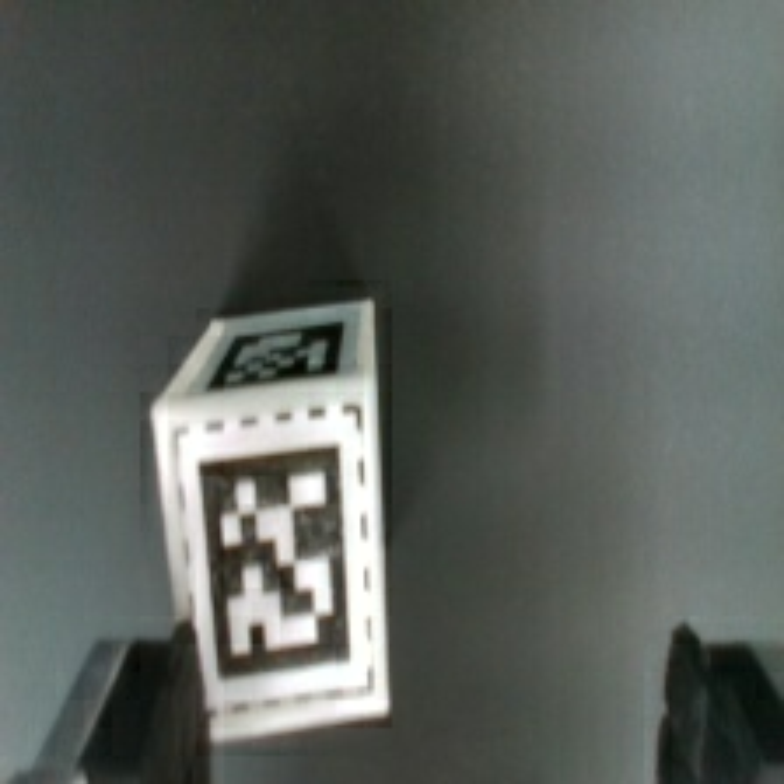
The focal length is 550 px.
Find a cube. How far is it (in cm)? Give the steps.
Pixel: (267, 432)
Opposite edges: (164, 529), (381, 516)
Size in the image = √((381 − 164)² + (529 − 516)²) = 217 px
Physical size ≈ 3.0 cm
Depth = focal length × physical size / size in the image = 550 × 3.0 / 217 = 7.6 cm
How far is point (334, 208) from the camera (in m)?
0.103
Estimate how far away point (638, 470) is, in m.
0.114
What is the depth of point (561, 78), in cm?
10.2
